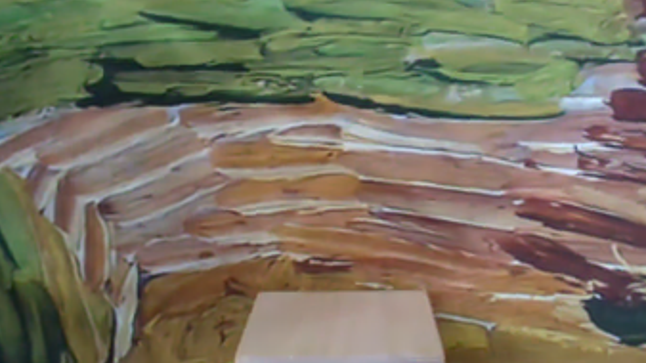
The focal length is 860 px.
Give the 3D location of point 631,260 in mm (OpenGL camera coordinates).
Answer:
(106, -27, -295)

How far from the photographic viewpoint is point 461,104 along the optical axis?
290 millimetres

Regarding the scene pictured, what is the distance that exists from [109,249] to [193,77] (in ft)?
0.217

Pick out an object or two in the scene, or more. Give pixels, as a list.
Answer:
- block (339, 354)

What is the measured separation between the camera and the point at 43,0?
11.47 inches

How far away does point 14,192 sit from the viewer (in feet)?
0.983

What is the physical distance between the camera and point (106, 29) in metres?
0.292

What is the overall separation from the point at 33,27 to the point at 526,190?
176 millimetres

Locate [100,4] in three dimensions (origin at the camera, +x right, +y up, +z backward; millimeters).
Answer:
(-75, 59, -291)

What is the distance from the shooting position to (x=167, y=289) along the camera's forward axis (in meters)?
0.302

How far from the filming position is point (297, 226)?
0.298 m

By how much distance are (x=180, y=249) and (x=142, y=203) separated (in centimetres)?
2.0

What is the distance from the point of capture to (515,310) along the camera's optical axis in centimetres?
29.9

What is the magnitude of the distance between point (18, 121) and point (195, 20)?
7.0 centimetres

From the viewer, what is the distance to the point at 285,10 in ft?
0.946
